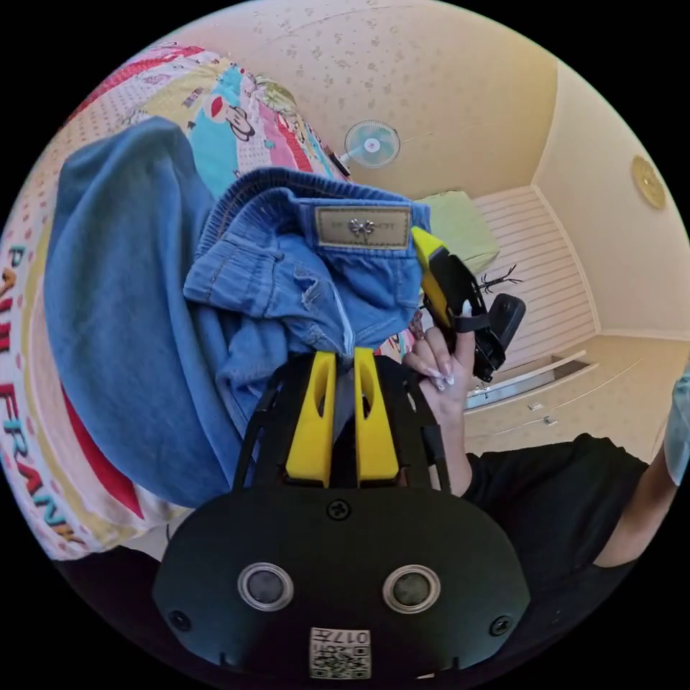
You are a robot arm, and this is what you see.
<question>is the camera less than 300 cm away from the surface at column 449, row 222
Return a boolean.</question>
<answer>True</answer>
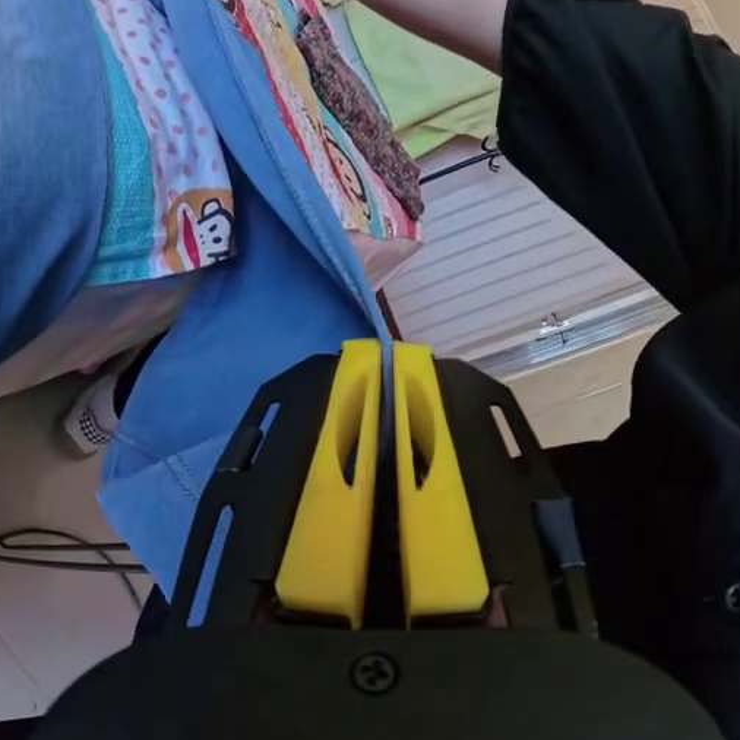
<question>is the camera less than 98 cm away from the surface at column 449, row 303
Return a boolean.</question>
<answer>False</answer>
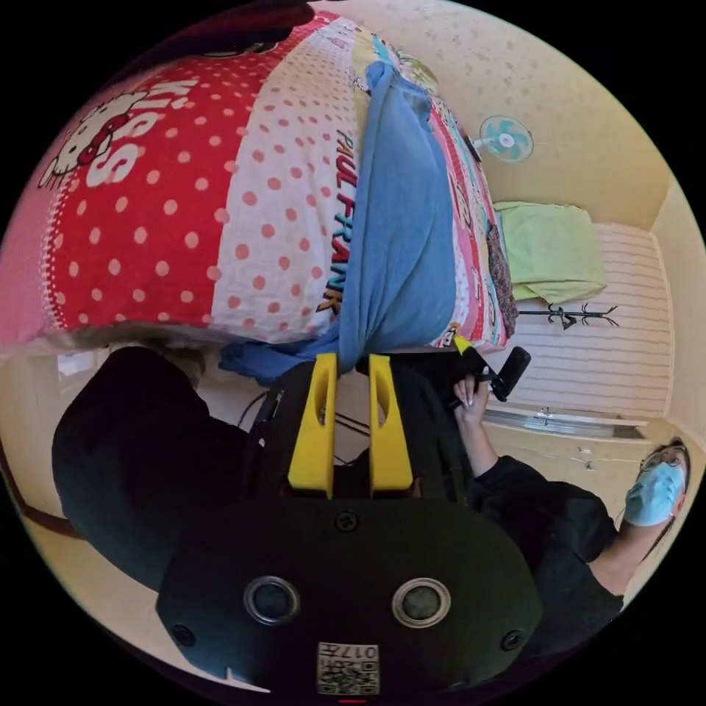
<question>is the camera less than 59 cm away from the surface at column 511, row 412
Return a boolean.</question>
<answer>False</answer>
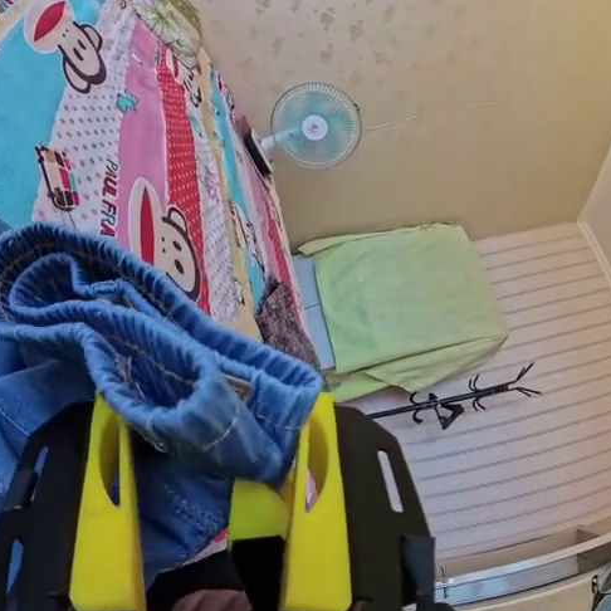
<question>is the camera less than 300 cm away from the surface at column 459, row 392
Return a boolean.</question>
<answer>True</answer>
